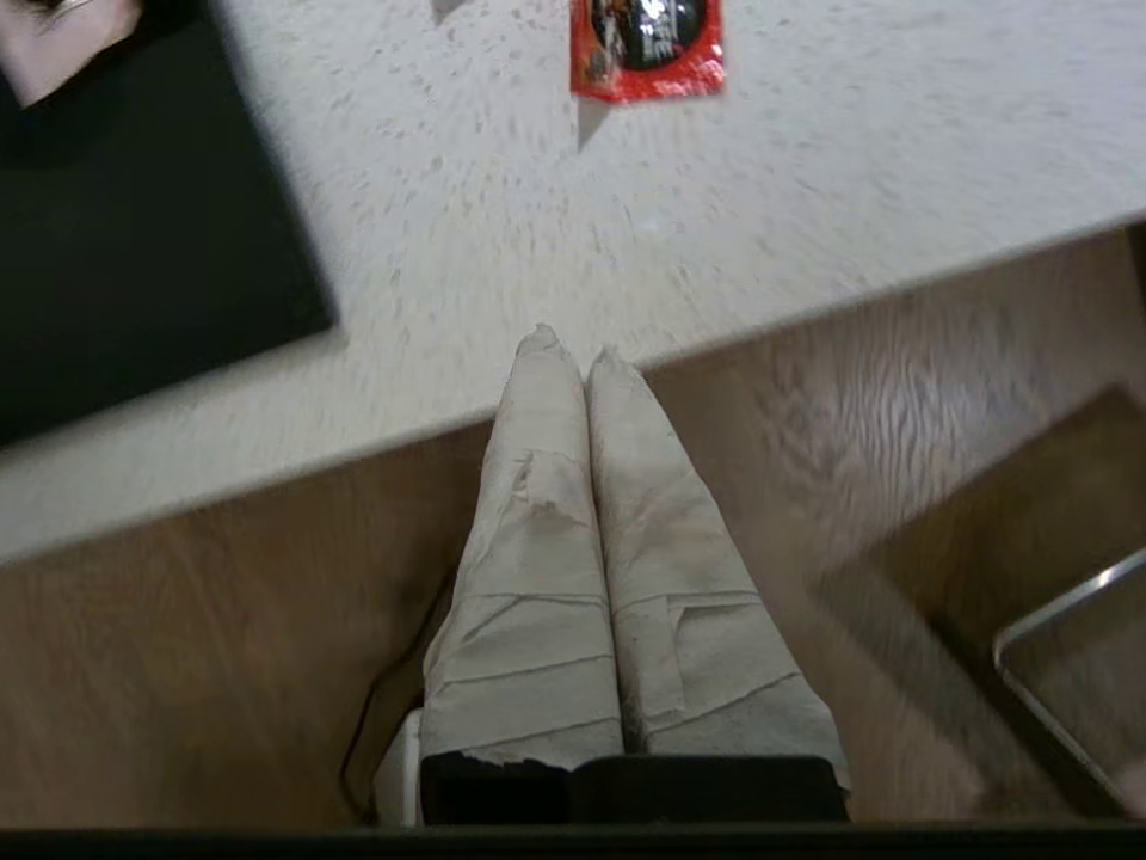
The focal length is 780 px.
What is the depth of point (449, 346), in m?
0.317
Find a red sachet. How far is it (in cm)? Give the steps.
Position in the image: (648, 55)
Edge pixels: (572, 51), (722, 51)
Size in the image = 722 - 572 = 150 px
Real size: about 5.4 cm
Depth = focal length * real size / size in the image = 780 * 5.4 / 150 = 28.1 cm
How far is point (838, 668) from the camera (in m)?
1.150
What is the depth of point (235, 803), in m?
1.409
